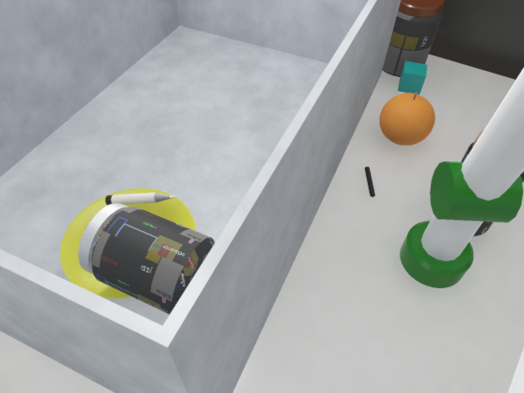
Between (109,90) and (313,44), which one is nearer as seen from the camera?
(109,90)

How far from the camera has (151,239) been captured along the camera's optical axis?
14.28 inches

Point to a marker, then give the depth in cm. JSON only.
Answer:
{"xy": [137, 198], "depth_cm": 47.3}

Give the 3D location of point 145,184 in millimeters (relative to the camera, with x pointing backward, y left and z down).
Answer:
(-534, 150, -15)

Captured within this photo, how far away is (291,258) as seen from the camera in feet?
1.435

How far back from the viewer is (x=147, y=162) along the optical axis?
0.560 metres

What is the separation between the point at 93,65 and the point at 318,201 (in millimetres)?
404

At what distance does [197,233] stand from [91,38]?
39.4cm

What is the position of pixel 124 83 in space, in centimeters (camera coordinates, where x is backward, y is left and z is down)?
(-67.7, 22.5, -18.5)

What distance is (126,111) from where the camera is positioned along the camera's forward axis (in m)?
0.629

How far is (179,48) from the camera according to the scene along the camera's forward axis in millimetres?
747

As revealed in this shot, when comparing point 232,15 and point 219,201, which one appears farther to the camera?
point 232,15

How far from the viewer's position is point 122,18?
65.0cm

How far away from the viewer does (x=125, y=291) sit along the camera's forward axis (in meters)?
0.372

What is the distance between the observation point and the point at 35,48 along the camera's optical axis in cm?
52.5

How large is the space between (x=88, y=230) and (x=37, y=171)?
0.757 ft

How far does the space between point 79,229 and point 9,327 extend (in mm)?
132
